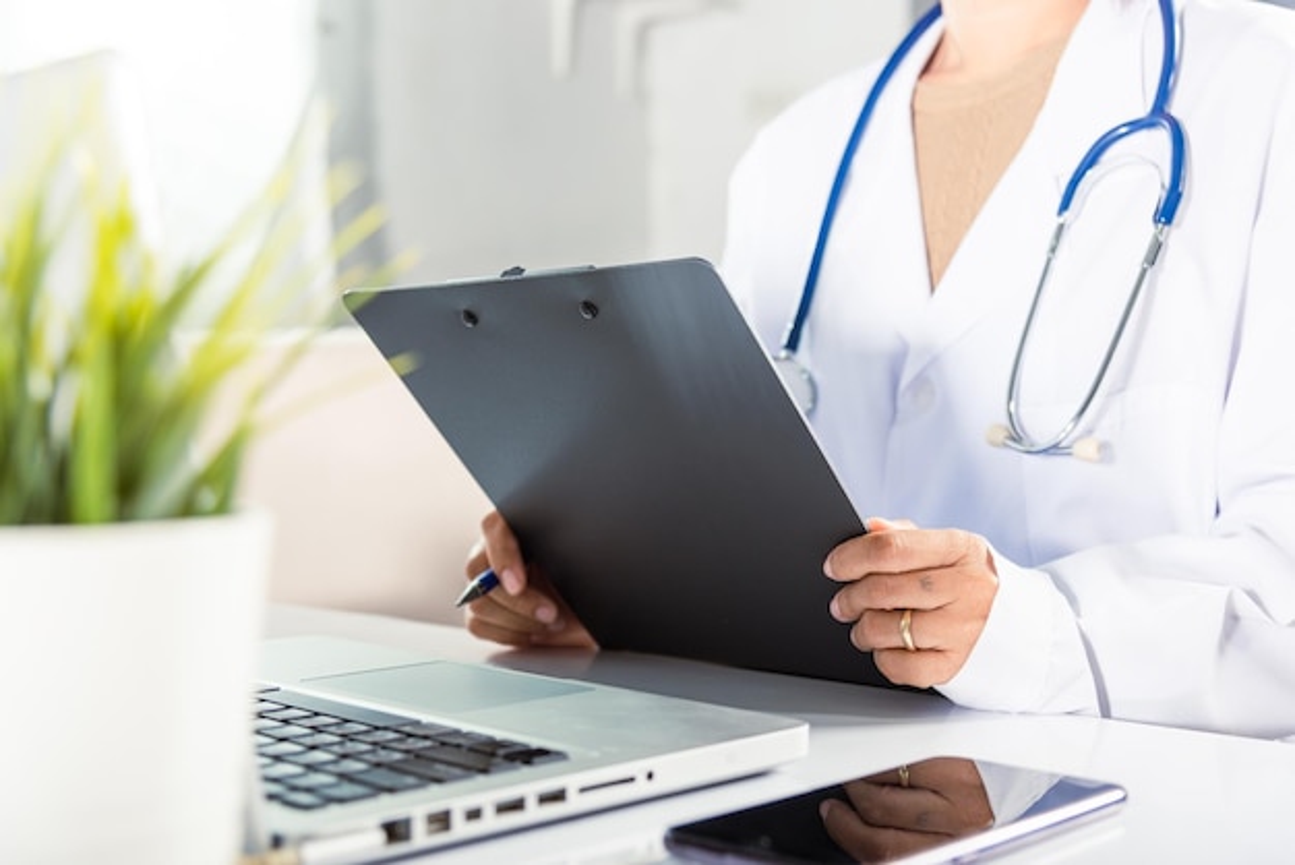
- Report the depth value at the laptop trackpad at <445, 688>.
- Roughly 124.4 centimetres.
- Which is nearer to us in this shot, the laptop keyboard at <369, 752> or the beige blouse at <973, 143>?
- The laptop keyboard.
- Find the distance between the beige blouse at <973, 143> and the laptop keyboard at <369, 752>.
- Just about 82.3 centimetres.
